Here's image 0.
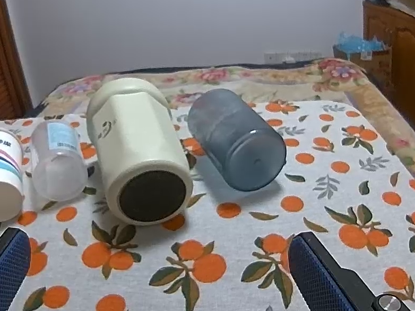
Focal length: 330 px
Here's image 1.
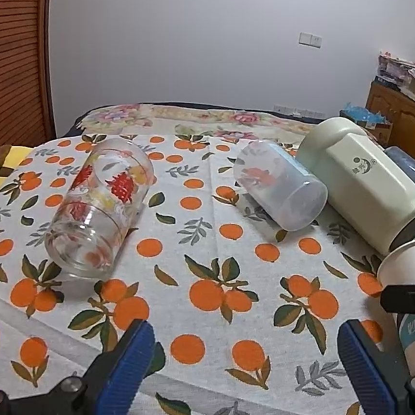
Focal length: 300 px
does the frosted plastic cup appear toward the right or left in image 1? right
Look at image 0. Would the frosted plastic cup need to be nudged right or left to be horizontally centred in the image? right
